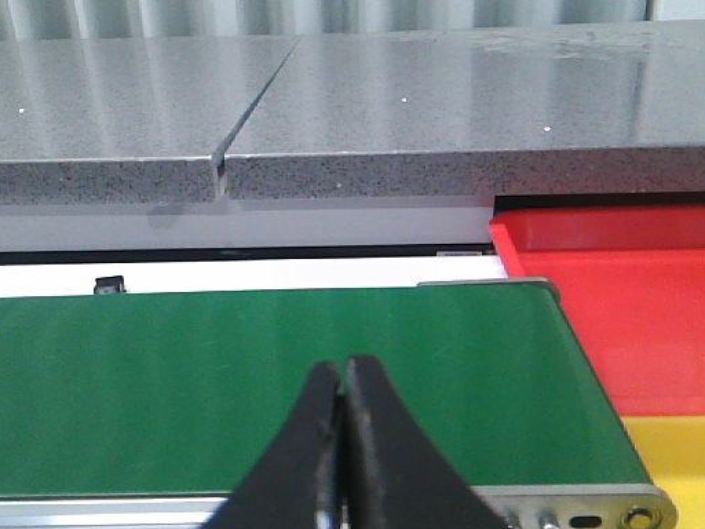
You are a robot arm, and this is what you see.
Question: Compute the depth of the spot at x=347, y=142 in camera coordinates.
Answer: 54.6 centimetres

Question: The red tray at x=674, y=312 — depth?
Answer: 48.1 centimetres

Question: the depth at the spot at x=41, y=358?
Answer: 33.7 centimetres

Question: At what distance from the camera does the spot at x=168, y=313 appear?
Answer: 37.1 centimetres

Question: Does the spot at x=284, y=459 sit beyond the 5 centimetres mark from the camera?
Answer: yes

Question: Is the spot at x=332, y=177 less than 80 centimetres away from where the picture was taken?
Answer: yes

